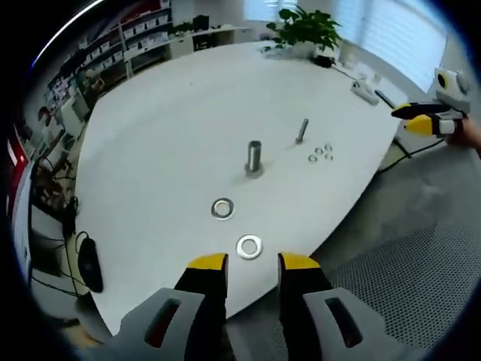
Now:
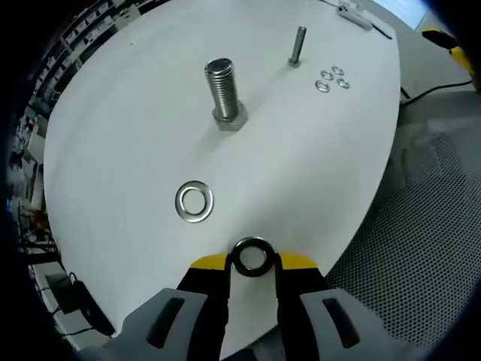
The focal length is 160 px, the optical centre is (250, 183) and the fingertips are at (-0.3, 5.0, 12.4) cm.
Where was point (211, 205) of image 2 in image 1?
[233, 213]
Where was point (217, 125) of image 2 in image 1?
[245, 172]
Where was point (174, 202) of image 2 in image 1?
[211, 207]
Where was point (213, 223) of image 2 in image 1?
[233, 223]
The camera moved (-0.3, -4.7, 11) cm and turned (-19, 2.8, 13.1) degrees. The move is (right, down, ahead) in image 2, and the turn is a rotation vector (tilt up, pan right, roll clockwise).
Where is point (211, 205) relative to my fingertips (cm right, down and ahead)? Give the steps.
Match in image 1: (233, 213)
Lens distortion: small
With the camera's turn undone = (233, 213) rotated by (19, -2.8, -13.1) degrees = (226, 164)
Shift in y = 164 - 205 = -41 px
Pixels from centre = 164 - 183 = -19 px
Depth = (focal length * move down - pixels from centre * move ahead) / shift = (160 * (-4.7) - (-19) * 11) / (-41) = (-752 - (-209)) / (-41) = -543 / (-41) = 13.2 cm
Right of the camera = (x - centre x) * depth / focal length = (211 - 250) * 13.2 / 160 = -3.2 cm
Down from the camera = (y - centre y) * depth / focal length = (205 - 183) * 13.2 / 160 = 1.8 cm
From the fingertips = (right, down, depth) - fingertips = (-3.2, 1.8, 13.2) - (-0.3, 5.0, 12.4) = (-2.9, -3.2, 0.8) cm
Between the fingers? no
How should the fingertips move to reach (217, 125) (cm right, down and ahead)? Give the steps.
Match in image 1: (245, 172)
Lens distortion: too large to triangulate
Depth by eye ~ 14.6 cm
Right of the camera ~ -3.2 cm
Down from the camera ~ -5.6 cm
From the fingertips = (right, down, depth) - fingertips = (-3.2, -5.6, 14.6) - (-0.3, 5.0, 12.4) = (-2.9, -10.6, 2.2) cm
Between the fingers? no
